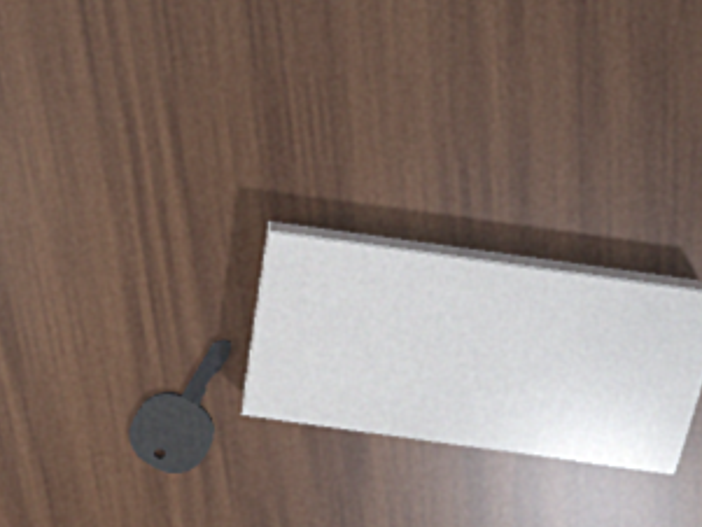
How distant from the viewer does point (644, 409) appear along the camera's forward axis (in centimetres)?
28.5

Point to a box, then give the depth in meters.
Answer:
(479,348), 0.277 meters

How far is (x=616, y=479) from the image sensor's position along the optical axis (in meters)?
0.31

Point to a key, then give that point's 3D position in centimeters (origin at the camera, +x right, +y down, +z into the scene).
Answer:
[178, 420], at (-5.8, 5.3, 29.0)

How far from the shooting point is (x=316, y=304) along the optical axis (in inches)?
10.62

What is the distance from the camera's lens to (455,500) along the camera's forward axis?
0.31 metres
